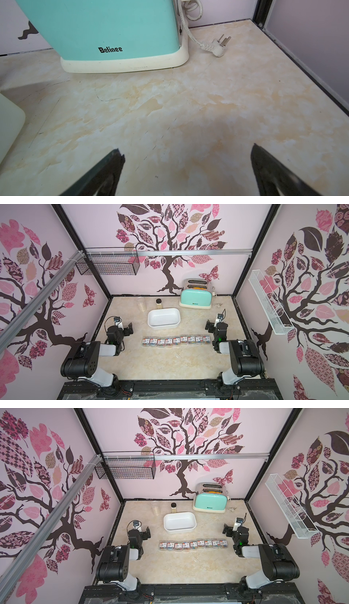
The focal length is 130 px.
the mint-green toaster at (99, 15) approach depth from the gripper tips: 17 centimeters
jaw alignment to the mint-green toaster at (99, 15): left 14 centimeters; up 8 centimeters
